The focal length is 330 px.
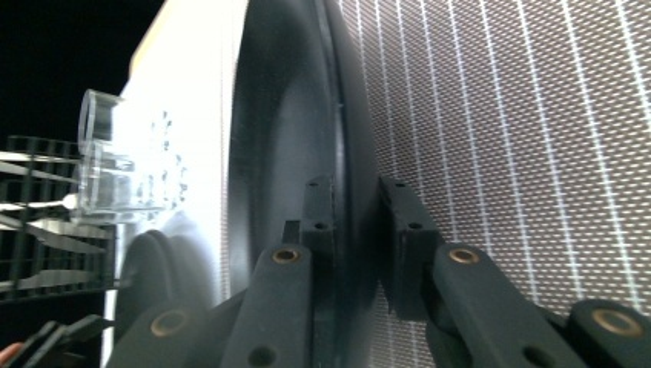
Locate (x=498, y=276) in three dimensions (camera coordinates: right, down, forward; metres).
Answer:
(0.033, 0.018, 0.064)

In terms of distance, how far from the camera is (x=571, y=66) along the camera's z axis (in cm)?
11.2

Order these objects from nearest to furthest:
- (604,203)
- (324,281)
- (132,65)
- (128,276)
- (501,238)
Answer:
(324,281), (604,203), (501,238), (128,276), (132,65)

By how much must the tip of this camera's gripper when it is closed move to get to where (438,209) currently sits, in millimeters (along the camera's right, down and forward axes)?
(40, 5, 31)

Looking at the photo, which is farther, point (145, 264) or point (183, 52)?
point (183, 52)

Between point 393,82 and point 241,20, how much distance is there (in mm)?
187

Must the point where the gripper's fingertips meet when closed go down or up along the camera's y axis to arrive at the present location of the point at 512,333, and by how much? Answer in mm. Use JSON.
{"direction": "down", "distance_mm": 16}

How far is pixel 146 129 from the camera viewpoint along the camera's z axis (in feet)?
1.369

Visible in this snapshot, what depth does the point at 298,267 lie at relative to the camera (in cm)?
6.9

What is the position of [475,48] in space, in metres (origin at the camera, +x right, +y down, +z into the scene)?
(0.062, -0.055, 0.136)

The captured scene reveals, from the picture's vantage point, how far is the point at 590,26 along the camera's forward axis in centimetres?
10.9

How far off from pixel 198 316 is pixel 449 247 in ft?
0.175

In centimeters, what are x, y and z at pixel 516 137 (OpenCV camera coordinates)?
(7.1, -1.7, 12.2)

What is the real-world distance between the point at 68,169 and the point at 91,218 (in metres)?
0.161

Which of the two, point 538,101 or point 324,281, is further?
point 538,101

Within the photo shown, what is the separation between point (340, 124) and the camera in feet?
0.255

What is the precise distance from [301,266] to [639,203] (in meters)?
0.101

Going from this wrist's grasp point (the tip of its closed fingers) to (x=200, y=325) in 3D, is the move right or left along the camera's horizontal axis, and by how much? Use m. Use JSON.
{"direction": "left", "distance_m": 0.031}

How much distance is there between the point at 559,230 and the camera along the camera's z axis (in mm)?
111

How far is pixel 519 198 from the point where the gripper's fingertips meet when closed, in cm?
6.2

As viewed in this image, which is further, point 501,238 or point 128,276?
point 128,276

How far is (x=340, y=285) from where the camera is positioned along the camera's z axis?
7.3 cm

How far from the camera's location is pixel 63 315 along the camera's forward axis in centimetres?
60.0

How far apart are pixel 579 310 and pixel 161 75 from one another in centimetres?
50.0

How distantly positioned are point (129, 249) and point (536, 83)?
398mm

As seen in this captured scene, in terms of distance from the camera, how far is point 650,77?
98 mm

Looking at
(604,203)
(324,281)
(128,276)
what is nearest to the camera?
(324,281)
